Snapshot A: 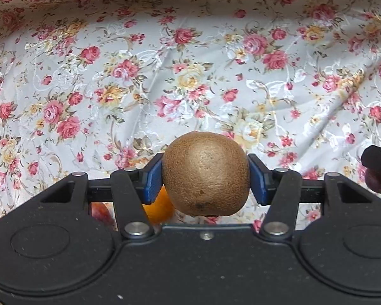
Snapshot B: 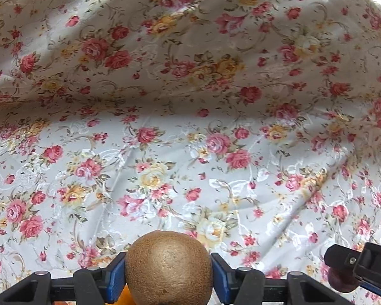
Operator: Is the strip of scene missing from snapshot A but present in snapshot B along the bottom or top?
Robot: top
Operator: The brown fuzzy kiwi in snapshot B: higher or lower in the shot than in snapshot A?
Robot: lower
